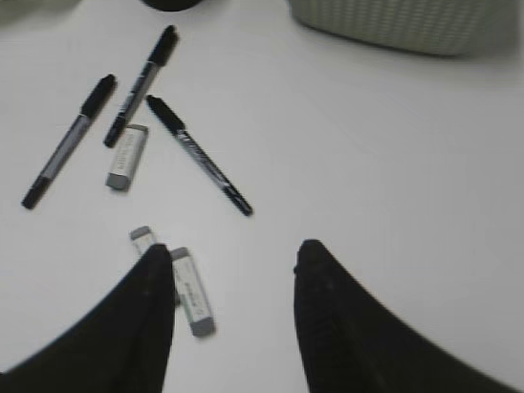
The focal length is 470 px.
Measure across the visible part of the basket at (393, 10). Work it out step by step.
Actual span ~ 21.4 cm
Opposite edges: (291, 13), (517, 13)
Span in the image = 517 - 291 = 226 px
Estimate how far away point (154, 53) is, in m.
0.425
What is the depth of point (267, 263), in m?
0.340
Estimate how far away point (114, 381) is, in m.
0.066
